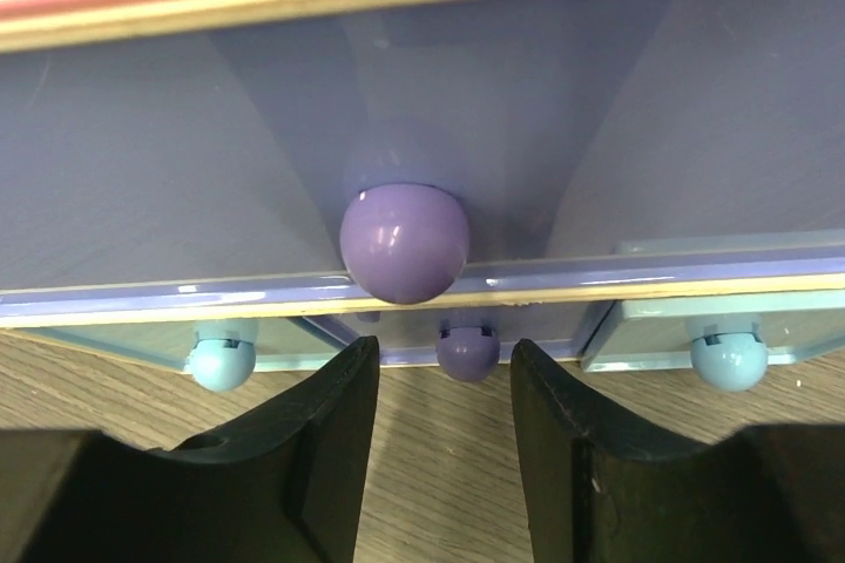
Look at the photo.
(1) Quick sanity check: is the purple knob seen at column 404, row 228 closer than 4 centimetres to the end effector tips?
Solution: no
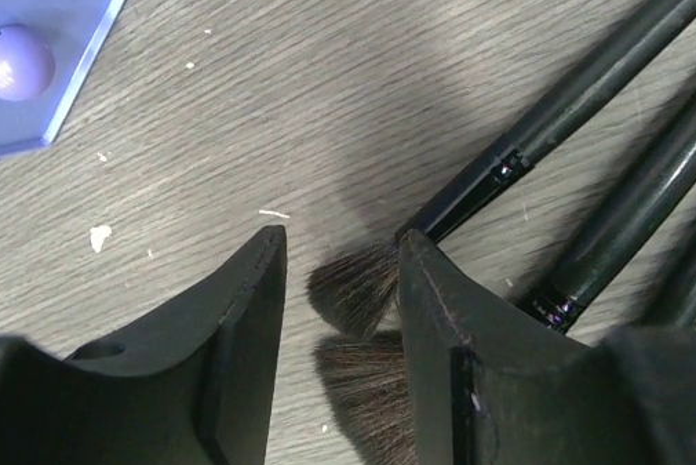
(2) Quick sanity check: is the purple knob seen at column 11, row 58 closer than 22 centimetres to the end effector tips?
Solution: yes
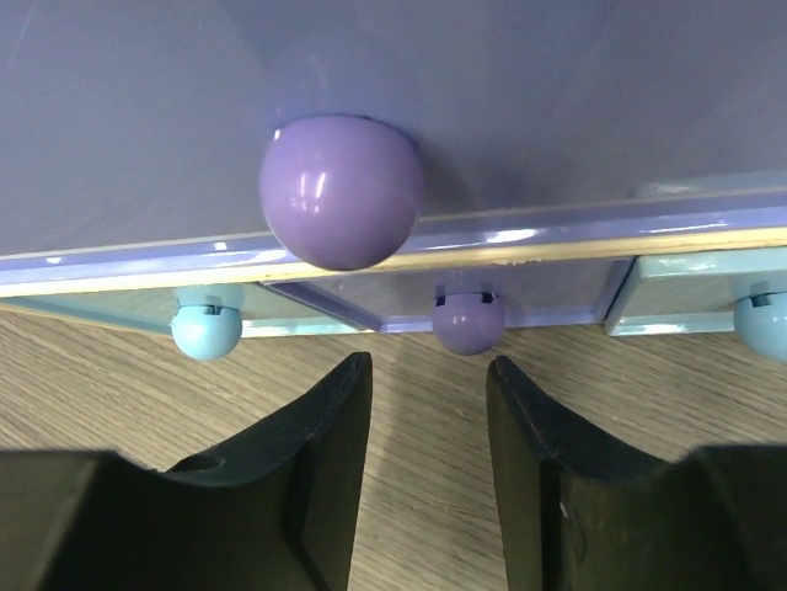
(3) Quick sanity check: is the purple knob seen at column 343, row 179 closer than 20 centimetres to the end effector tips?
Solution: yes
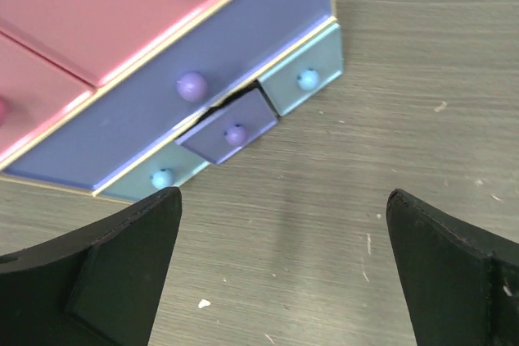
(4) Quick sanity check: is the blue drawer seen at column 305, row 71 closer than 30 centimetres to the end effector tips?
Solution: yes
